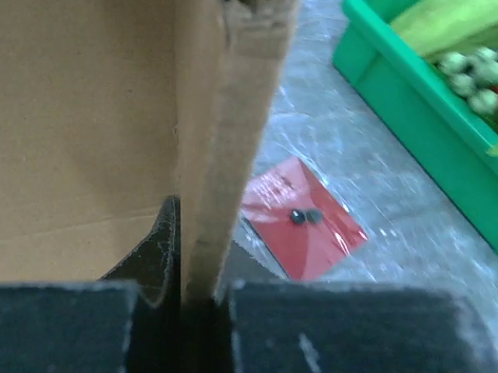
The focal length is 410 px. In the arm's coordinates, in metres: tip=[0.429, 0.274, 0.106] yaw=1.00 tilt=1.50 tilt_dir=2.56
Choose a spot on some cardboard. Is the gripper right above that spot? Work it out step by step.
Cardboard: at (32, 73)
Spot straight below the gripper: (165, 284)
Offset right in the picture ≈ -0.063 m
Offset up in the picture ≈ 0.048 m
Picture right, in the arm's axes = (cos(yaw), sin(yaw)) = (cos(1.00), sin(1.00)) = (0.540, 0.841)
Picture up, in the arm's axes = (-sin(yaw), cos(yaw)) = (-0.841, 0.540)
Move = offset right × picture right + offset up × picture up = -0.063 × (0.540, 0.841) + 0.048 × (-0.841, 0.540) = (-0.074, -0.027) m
New position = tip + move = (0.429, 0.274) + (-0.074, -0.027) = (0.355, 0.247) m
Length of the move = √((-0.074)² + (-0.027)²) = 0.079 m
Lined up (within 0.02 m)? 0.079 ≥ 0.02, so no
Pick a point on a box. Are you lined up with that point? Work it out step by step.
Box: at (491, 189)
Spot straight below the gripper: (165, 284)
Offset right in the picture ≈ 0.194 m
Offset up in the picture ≈ 0.053 m
Picture right, in the arm's axes = (cos(yaw), sin(yaw)) = (cos(1.00), sin(1.00)) = (0.540, 0.841)
Picture up, in the arm's axes = (-sin(yaw), cos(yaw)) = (-0.841, 0.540)
Move = offset right × picture right + offset up × picture up = 0.194 × (0.540, 0.841) + 0.053 × (-0.841, 0.540) = (0.060, 0.192) m
New position = tip + move = (0.429, 0.274) + (0.060, 0.192) = (0.489, 0.466) m
Length of the move = √(0.060² + 0.192²) = 0.201 m
Lined up (within 0.02 m)? 0.201 ≥ 0.02, so no
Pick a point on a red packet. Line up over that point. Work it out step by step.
Red packet: at (325, 235)
Spot straight below the gripper: (165, 284)
Offset right in the picture ≈ 0.097 m
Offset up in the picture ≈ 0.034 m
Picture right, in the arm's axes = (cos(yaw), sin(yaw)) = (cos(1.00), sin(1.00)) = (0.540, 0.841)
Picture up, in the arm's axes = (-sin(yaw), cos(yaw)) = (-0.841, 0.540)
Move = offset right × picture right + offset up × picture up = 0.097 × (0.540, 0.841) + 0.034 × (-0.841, 0.540) = (0.024, 0.100) m
New position = tip + move = (0.429, 0.274) + (0.024, 0.100) = (0.453, 0.374) m
Length of the move = √(0.024² + 0.100²) = 0.103 m
Lined up to begin with (within 0.02 m)? 0.103 ≥ 0.02, so no
